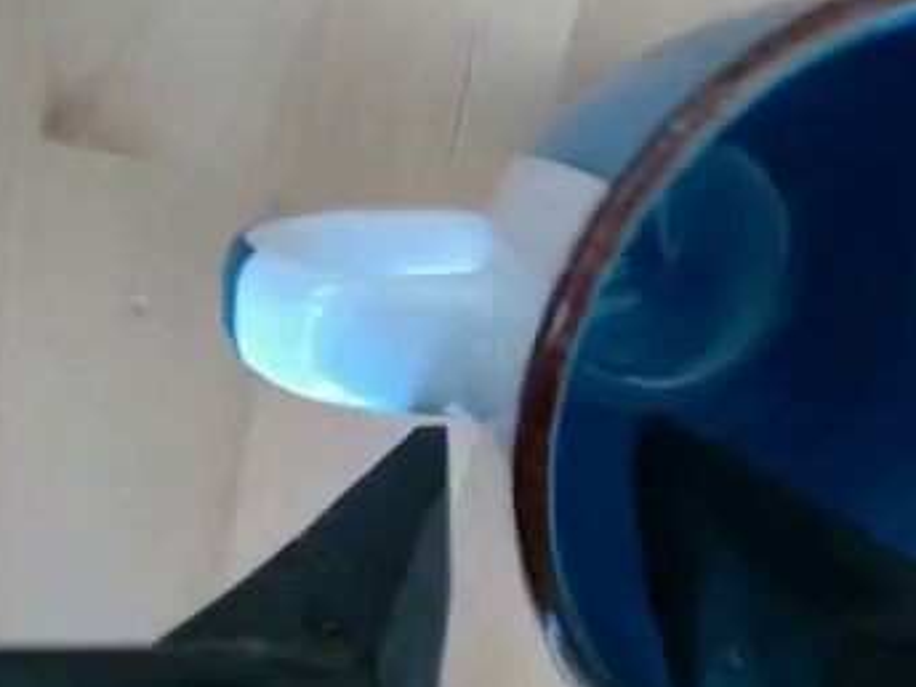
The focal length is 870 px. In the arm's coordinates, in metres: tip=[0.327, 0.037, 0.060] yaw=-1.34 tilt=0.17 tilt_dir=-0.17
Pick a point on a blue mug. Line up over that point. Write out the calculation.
Blue mug: at (877, 355)
Going straight down, the gripper lands at: (536, 474)
Offset right in the image ~ 0.061 m
Offset up in the image ~ 0.007 m
Image right, in the arm's axes = (cos(yaw), sin(yaw)) = (cos(-1.34), sin(-1.34)) = (0.229, -0.973)
Image up, in the arm's axes = (-sin(yaw), cos(yaw)) = (0.973, 0.229)
Move = offset right * image right + offset up * image up = 0.061 * (0.229, -0.973) + 0.007 * (0.973, 0.229) = (0.021, -0.058) m
Target = tip + move = (0.327, 0.037) + (0.021, -0.058) = (0.348, -0.021) m
Length of the move = sqrt(0.021**2 + (-0.058)**2) = 0.062 m
Lined up before the move (within 0.02 m)? 0.062 >= 0.02, so no
